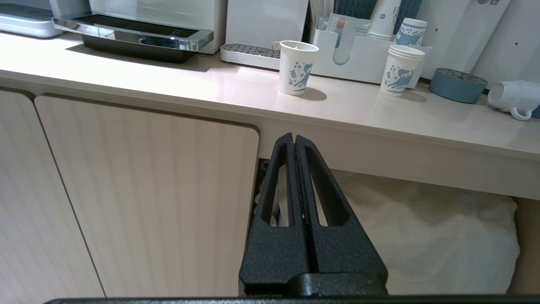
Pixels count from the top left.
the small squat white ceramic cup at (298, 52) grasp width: 59 millimeters
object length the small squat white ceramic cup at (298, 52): 103 millimeters
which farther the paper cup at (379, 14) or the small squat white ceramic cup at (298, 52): the paper cup
